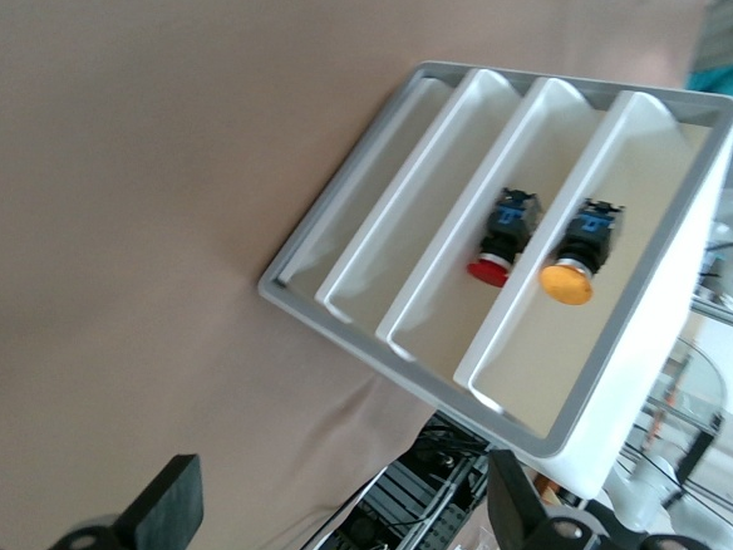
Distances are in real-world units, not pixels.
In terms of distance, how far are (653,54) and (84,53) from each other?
115.2 centimetres

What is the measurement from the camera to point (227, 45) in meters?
0.349

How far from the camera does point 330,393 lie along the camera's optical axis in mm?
608

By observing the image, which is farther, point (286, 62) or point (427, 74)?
point (427, 74)

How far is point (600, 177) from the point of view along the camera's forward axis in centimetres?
35.7

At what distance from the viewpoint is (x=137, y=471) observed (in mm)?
428

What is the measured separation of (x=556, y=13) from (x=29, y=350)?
2.390 feet

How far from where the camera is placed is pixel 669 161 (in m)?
0.366

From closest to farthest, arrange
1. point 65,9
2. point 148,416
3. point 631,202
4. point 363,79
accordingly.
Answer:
point 65,9 → point 631,202 → point 148,416 → point 363,79

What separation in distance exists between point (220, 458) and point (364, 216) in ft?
0.951

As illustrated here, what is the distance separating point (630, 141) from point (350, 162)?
9.39 inches

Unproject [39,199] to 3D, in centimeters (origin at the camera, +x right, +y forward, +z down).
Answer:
(-19.9, 29.9, -4.6)

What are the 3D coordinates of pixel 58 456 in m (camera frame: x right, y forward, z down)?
(-0.233, 0.368, 0.137)

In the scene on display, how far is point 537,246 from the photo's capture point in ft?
1.062

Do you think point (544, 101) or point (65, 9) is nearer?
point (65, 9)

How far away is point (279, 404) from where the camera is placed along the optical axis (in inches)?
21.32

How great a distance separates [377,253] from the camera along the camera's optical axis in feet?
1.348

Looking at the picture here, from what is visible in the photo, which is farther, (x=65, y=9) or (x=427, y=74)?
(x=427, y=74)

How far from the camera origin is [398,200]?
0.409 metres

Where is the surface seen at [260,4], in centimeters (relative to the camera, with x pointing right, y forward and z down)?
(-7.7, 35.5, -19.7)

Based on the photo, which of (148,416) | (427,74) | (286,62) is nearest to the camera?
(286,62)

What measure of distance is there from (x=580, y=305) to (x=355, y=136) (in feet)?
0.864

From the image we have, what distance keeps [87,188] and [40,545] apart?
11.32 inches
